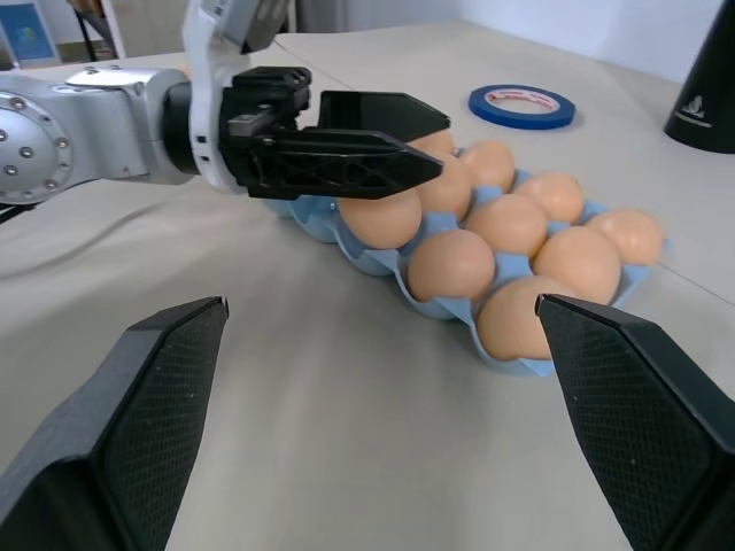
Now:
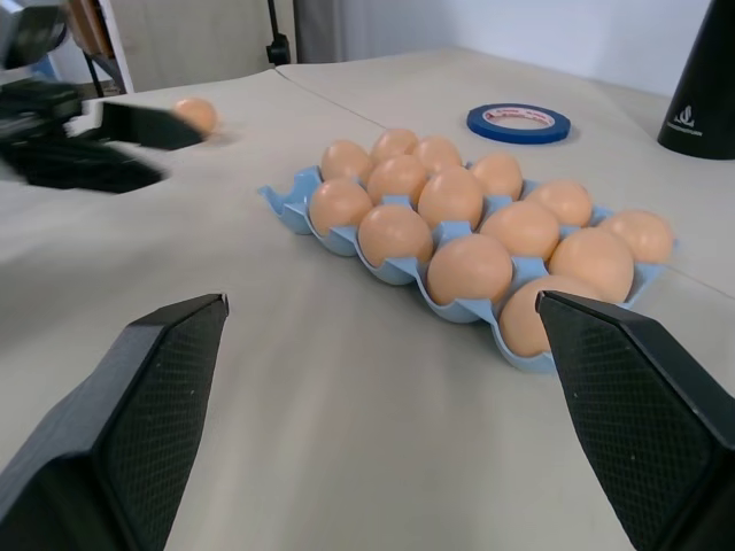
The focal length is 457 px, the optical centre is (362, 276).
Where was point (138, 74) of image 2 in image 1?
[129, 36]
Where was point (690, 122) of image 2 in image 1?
[700, 113]
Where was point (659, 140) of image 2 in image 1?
[666, 130]
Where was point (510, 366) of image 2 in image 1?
[488, 369]
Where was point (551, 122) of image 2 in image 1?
[556, 106]
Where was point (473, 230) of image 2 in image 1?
[459, 222]
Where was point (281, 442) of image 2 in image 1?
[246, 439]
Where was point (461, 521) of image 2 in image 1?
[420, 531]
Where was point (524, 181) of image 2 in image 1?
[516, 172]
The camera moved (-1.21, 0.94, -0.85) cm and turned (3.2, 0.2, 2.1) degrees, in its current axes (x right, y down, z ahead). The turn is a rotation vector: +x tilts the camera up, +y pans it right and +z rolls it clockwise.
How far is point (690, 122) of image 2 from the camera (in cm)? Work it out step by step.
Match in image 1: (700, 113)
Lens distortion: small
With the camera's turn undone = (700, 113) rotated by (-3.2, -0.2, -2.1) degrees = (686, 130)
Shift in y = 130 - 122 = 8 px, too small to triangulate
Estimated depth ~ 44.2 cm
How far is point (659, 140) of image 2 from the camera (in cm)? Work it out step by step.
Match in image 1: (666, 130)
Lens distortion: small
With the camera's turn undone = (666, 130) rotated by (-3.2, -0.2, -2.1) degrees = (654, 147)
Shift in y = 147 - 140 = 7 px, too small to triangulate
Estimated depth ~ 47.0 cm
